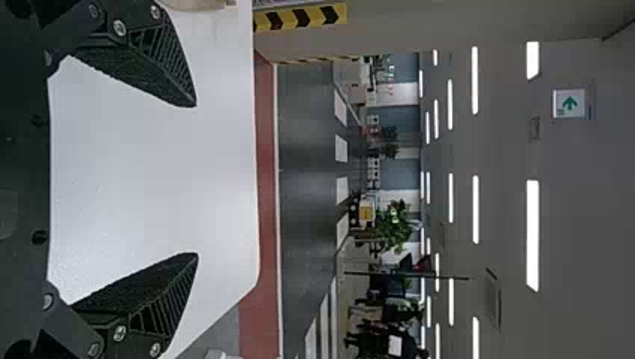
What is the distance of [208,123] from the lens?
1.458 feet

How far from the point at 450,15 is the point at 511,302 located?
3.954 m

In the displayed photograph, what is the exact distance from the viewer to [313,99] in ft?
15.639

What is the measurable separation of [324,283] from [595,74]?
4192mm

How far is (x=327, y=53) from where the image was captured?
9.001 feet

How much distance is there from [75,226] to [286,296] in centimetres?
329.5

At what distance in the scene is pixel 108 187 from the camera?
0.281 meters

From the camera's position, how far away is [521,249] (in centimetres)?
404.8

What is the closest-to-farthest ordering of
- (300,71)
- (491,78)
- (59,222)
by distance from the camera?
1. (59,222)
2. (300,71)
3. (491,78)

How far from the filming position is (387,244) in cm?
869.9

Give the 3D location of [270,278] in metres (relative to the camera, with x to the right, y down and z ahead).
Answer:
(-0.462, 0.895, 2.878)

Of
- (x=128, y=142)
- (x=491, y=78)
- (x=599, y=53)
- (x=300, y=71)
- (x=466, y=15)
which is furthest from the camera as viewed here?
(x=491, y=78)

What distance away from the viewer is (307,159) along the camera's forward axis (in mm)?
4353

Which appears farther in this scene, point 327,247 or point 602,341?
point 327,247

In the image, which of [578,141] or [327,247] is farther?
[327,247]

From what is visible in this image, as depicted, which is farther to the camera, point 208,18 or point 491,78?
point 491,78

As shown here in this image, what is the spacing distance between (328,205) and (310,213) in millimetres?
1361

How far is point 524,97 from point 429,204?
17.234ft

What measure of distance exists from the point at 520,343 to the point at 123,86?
199.33 inches

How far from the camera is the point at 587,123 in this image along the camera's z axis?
2697 mm

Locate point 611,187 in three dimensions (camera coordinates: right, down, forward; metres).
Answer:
(2.173, 0.072, 2.420)

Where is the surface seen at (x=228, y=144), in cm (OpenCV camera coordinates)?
(-14.4, -5.2, 49.8)

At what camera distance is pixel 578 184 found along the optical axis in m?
2.818
